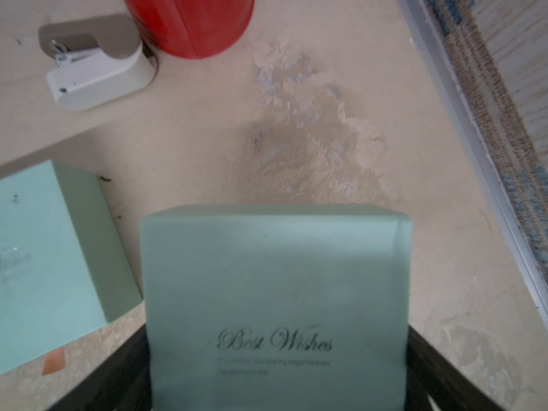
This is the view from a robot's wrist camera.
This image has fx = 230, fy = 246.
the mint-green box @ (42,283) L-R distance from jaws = 12.3 centimeters to the left.
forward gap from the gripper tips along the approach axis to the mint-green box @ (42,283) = 2.8 centimeters.
